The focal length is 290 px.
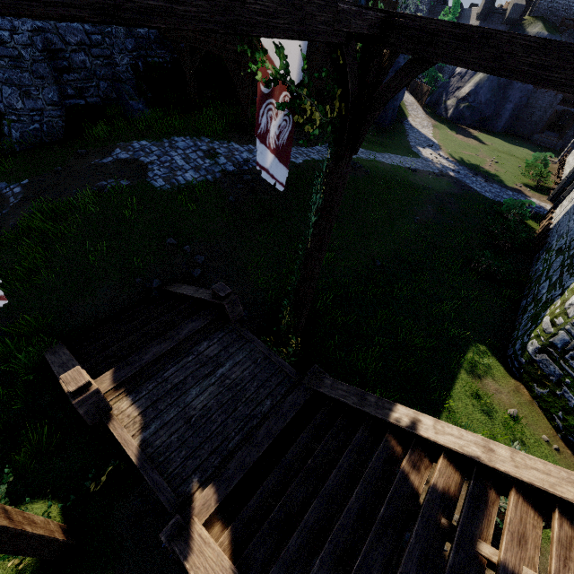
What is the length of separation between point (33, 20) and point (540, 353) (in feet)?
69.5

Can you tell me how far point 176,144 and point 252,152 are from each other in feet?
10.1

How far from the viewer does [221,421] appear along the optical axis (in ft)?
16.5

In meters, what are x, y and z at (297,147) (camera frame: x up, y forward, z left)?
(7.10, 14.60, -0.52)

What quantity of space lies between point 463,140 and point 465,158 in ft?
21.8

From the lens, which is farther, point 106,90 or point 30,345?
point 106,90

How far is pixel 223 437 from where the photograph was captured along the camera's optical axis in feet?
15.9

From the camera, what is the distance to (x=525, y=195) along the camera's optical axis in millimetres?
21969

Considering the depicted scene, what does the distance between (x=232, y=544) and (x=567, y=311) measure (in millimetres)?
10414

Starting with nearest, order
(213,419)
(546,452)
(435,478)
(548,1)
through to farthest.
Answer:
(435,478), (213,419), (546,452), (548,1)

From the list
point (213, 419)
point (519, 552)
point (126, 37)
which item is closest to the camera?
point (519, 552)

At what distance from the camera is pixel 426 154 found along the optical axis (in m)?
25.8

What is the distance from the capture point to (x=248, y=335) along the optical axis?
6320mm

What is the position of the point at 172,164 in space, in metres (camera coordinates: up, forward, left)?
(4.52, 10.59, 4.22)

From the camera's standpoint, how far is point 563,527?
305cm

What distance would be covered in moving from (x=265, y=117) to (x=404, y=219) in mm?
13807

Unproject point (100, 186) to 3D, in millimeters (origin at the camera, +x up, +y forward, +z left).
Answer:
(3271, 9305, 6034)

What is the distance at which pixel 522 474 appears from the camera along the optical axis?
3.40 m

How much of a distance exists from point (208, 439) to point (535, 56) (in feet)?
20.9

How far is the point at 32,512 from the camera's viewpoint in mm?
4684

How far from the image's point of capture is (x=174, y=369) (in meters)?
5.57

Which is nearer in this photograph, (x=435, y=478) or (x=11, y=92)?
(x=435, y=478)

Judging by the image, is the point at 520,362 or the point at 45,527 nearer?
the point at 45,527
